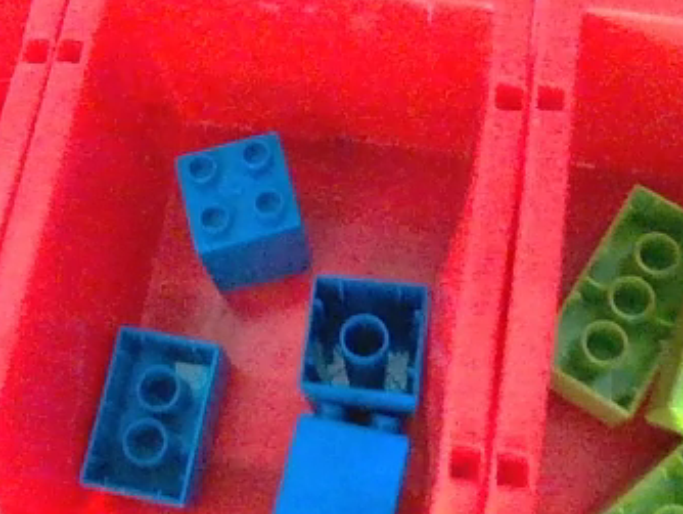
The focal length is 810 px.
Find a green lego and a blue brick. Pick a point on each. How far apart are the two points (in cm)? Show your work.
Green lego: pixel (624, 306), depth ≈ 23.7 cm
Blue brick: pixel (156, 418), depth ≈ 23.5 cm
Gap across the image ≈ 14.1 cm
Depth gap = 23.7 - 23.5 = 0.2 cm
Distance = sqrt(gap across the image^2 + depth gap^2) = sqrt(14.1^2 + 0.2^2) = 14.1 cm
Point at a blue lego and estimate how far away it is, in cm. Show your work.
Position in the image: (242, 207)
Edge pixels: (225, 144), (260, 281)
Apparent size = sqrt((260 - 225)^2 + (281 - 144)^2) = 141 px
Physical size ≈ 4.4 cm
Distance = focal length * physical size / apparent size = 810 * 4.4 / 141 = 25.3 cm
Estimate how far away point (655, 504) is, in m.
0.221
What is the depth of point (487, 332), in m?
0.179
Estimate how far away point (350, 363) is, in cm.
21.5
